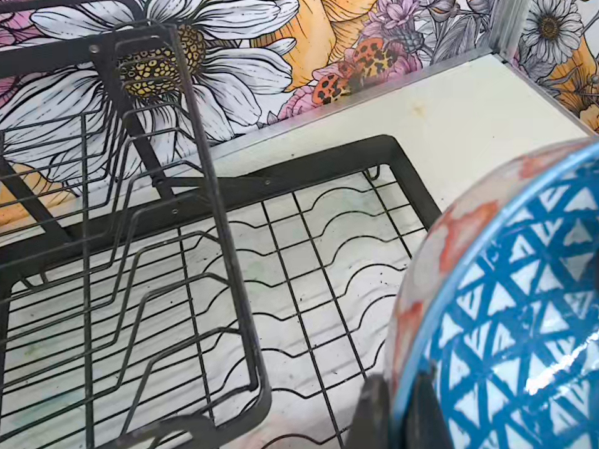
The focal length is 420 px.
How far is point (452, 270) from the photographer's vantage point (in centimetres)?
7.9

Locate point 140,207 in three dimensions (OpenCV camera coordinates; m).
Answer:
(-0.149, -0.020, 0.469)

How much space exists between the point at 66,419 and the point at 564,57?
767mm

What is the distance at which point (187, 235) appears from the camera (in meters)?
0.49

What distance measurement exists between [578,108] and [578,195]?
65.7cm

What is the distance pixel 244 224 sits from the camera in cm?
49.9

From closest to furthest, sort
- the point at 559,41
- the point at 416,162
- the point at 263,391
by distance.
the point at 263,391, the point at 416,162, the point at 559,41

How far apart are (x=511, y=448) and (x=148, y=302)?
393 millimetres

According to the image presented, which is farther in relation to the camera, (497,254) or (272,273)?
(272,273)

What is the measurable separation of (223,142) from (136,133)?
24.0 cm

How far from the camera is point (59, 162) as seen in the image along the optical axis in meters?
0.55

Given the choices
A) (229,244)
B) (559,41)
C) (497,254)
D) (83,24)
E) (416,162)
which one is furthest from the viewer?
(559,41)

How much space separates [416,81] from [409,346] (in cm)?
64.9

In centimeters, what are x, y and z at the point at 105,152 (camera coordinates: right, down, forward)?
(-22.1, -8.5, 56.4)

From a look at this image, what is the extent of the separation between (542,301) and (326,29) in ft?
1.63

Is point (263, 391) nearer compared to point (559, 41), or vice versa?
point (263, 391)

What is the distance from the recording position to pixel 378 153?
19.93 inches

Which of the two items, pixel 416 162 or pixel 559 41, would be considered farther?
pixel 559 41

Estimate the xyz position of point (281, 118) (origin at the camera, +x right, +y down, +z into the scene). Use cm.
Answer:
(-2.2, -15.0, 63.8)

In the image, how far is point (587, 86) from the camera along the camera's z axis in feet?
1.93

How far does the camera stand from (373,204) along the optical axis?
49.7 cm

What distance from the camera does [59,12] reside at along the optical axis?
0.43 metres

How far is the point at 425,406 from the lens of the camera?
0.08 metres
